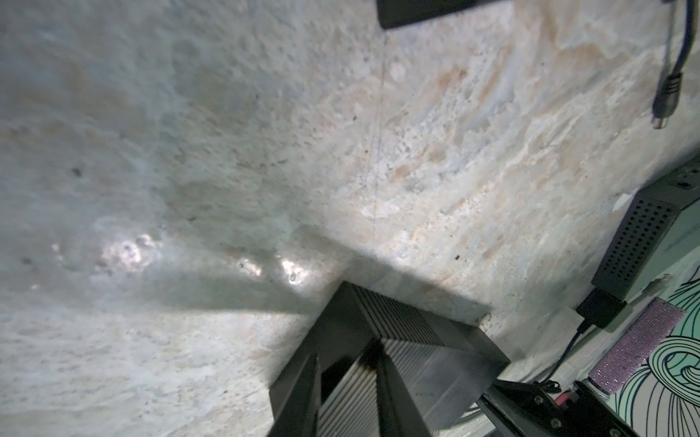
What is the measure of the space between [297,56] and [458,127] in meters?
0.064

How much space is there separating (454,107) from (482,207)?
54 millimetres

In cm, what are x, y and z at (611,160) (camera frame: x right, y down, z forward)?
(16.7, -3.8, 15.3)

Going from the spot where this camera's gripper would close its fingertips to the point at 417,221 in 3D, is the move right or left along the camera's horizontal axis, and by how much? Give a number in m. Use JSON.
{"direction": "right", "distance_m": 0.033}

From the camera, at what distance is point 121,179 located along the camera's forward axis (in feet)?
0.199

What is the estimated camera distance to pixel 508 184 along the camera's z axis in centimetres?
12.3

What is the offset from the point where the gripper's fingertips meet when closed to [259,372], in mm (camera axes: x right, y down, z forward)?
(-38, 12, 17)

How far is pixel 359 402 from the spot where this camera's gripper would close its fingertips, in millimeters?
20

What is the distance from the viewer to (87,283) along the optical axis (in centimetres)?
6.8

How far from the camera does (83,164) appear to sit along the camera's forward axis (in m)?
0.056

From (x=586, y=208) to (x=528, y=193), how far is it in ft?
0.256

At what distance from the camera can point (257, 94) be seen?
64 mm

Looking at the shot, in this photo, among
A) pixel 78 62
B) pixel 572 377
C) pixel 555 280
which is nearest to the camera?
pixel 78 62

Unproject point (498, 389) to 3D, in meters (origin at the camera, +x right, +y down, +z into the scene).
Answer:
(0.132, 0.131, 0.209)

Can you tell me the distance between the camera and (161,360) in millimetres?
88

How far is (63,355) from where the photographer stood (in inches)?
2.90

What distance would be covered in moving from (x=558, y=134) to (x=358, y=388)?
145 millimetres

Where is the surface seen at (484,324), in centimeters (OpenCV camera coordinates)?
(10.8, 7.2, 18.9)

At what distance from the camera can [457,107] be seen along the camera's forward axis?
9.1 cm

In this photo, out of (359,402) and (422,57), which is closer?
(422,57)

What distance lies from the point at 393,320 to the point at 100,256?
100mm

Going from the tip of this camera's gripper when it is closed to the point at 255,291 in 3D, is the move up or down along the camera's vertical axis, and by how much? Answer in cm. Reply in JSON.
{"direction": "up", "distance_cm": 2.8}

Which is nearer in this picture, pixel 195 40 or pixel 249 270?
pixel 195 40

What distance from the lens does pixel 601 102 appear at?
123 millimetres

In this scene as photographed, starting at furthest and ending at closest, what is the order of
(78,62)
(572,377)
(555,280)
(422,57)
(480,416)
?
(572,377) → (480,416) → (555,280) → (422,57) → (78,62)

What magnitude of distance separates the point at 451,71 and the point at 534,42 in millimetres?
39
